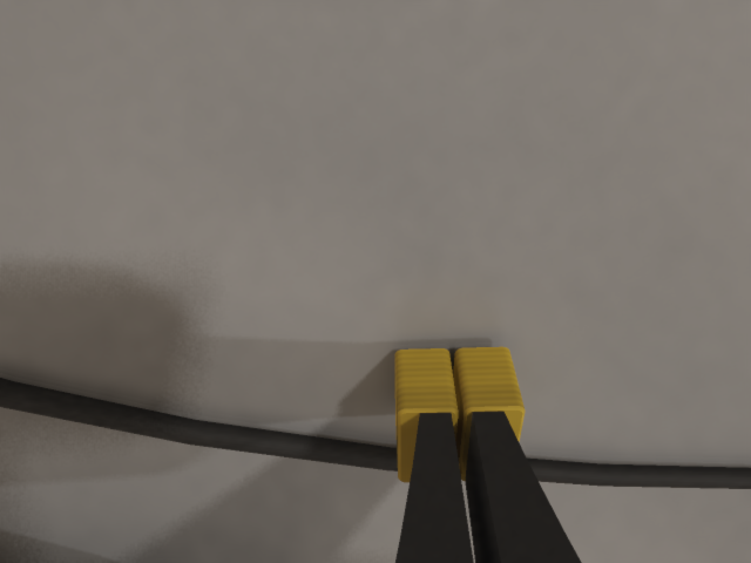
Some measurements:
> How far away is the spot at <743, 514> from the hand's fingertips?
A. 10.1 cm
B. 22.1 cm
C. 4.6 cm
A. 10.1 cm
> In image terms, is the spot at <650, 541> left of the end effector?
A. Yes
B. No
B. No
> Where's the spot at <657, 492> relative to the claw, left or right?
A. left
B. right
B. right
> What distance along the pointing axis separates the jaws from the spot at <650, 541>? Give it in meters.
0.007 m
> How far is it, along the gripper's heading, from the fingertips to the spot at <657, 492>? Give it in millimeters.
6 mm
